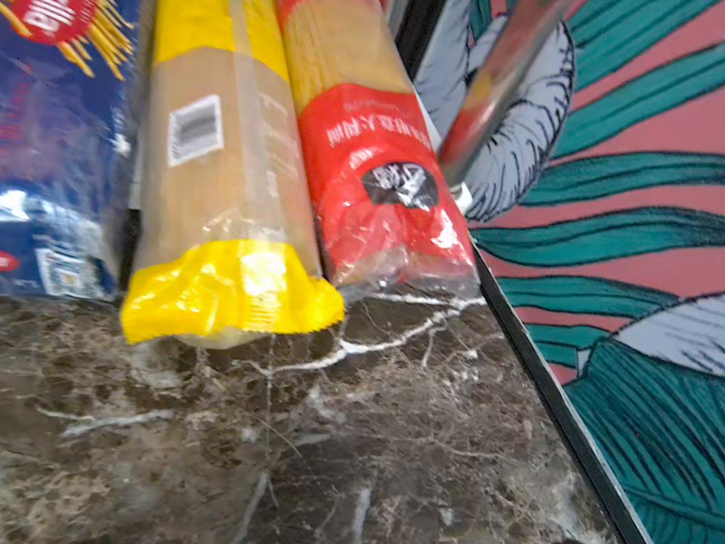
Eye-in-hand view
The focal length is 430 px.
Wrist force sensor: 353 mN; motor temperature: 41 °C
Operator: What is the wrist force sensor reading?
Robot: 353 mN
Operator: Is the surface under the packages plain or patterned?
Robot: It is patterned, with pale marble-like veins on dark brown.
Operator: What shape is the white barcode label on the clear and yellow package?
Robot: Roughly rectangular
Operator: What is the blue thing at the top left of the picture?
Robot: A package of pasta
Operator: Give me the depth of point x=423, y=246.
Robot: The camera is 8.3 inches from point x=423, y=246.
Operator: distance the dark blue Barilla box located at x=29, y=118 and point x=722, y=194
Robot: About 13.9 inches apart.
